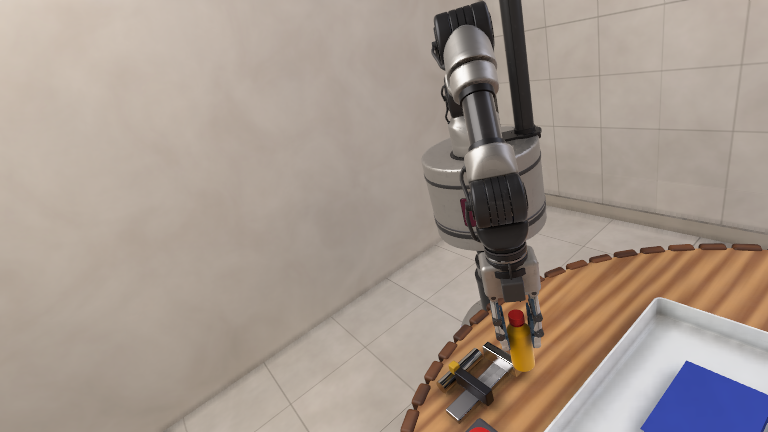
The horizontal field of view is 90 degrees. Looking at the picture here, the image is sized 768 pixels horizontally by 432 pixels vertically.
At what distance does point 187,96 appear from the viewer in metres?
1.668

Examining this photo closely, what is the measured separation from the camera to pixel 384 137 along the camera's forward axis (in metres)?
2.310

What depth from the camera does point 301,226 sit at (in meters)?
2.115

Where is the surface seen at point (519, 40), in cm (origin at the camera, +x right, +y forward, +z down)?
(34.8, 98.5, -45.1)

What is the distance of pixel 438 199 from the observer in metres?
1.120

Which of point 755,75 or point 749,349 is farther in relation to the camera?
point 755,75

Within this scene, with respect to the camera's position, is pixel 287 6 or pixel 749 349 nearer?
pixel 749 349

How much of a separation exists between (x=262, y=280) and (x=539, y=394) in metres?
1.606

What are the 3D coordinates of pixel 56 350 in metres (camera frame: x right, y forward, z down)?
(-1.356, 1.588, 0.557)

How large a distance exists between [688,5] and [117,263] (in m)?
2.749

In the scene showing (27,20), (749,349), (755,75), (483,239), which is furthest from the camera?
(755,75)

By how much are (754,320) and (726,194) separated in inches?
60.53

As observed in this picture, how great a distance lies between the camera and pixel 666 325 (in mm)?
816

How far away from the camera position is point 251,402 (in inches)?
75.77

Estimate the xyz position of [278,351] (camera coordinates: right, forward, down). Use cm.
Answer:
(-60.5, 219.8, 77.7)

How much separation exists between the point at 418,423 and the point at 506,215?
49.6 cm

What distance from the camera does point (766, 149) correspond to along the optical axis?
172.6 cm

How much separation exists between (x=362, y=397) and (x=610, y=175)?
6.344ft

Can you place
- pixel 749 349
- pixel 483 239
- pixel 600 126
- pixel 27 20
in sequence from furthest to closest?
pixel 600 126, pixel 27 20, pixel 749 349, pixel 483 239

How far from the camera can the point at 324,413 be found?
1.750 m

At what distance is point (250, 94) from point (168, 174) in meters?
0.520

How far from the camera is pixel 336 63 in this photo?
2033 millimetres

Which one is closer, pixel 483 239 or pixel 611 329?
pixel 483 239
